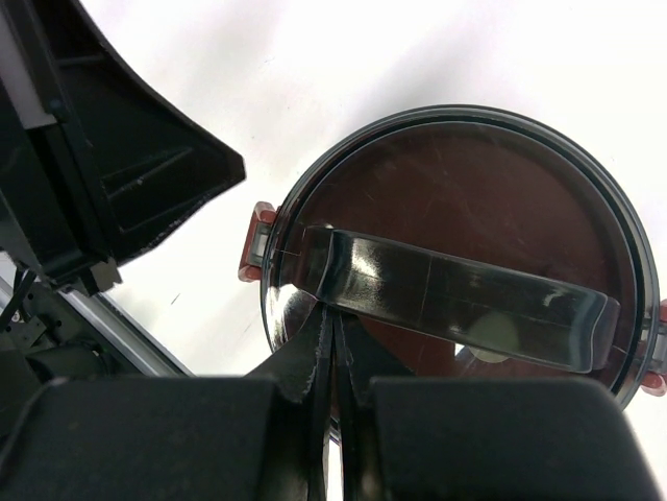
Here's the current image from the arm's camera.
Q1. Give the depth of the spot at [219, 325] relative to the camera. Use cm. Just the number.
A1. 36.1

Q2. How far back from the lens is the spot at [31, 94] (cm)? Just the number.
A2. 9.7

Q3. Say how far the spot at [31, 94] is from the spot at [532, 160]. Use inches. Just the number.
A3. 6.3

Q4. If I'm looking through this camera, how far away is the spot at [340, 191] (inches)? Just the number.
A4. 6.8

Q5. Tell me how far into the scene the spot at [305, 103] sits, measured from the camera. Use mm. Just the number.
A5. 349

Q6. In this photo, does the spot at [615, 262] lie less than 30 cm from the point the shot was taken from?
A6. Yes.

